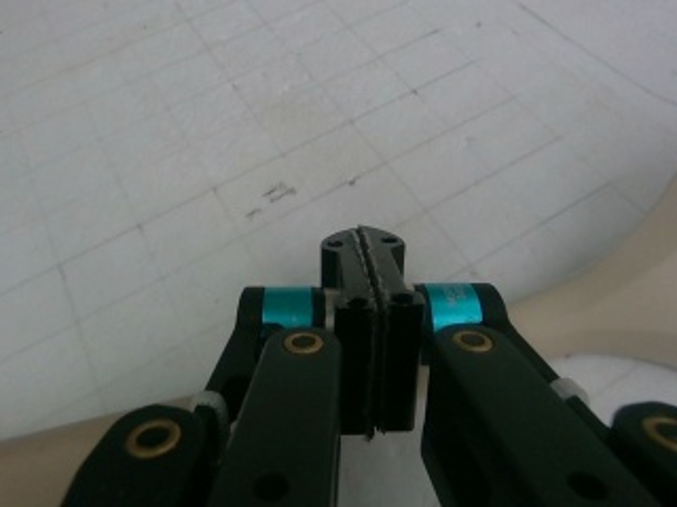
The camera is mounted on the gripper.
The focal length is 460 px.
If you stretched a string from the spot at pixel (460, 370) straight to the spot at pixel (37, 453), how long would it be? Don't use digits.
three inches
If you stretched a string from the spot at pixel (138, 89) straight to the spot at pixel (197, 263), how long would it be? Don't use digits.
three inches
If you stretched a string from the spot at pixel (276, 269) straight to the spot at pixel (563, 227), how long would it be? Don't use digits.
three inches
